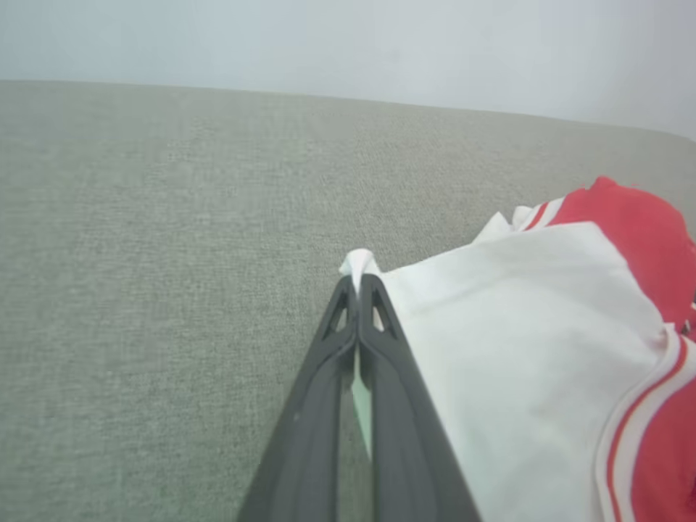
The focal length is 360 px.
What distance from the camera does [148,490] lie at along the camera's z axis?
4.50 inches

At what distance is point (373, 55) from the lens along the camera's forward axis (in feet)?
1.599

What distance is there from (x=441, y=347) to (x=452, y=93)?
0.529 metres

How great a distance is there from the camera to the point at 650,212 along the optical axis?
0.162m

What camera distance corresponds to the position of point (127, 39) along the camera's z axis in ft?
1.365

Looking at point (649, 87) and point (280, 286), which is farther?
point (649, 87)

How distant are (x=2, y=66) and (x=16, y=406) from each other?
494 mm

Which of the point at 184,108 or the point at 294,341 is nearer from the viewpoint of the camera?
the point at 294,341

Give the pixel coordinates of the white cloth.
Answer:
(541, 349)

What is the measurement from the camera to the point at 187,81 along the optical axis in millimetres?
462

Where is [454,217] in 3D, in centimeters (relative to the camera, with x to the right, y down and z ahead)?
(7.0, -2.9, 23.0)

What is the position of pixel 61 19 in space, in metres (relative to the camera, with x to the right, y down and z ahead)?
(-0.324, -0.274, 0.388)

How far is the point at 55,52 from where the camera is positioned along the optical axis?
408 millimetres

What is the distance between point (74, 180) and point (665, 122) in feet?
3.093

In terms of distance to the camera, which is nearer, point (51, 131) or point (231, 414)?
point (231, 414)

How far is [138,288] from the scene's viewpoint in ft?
0.522

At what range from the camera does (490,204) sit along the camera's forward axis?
0.247m
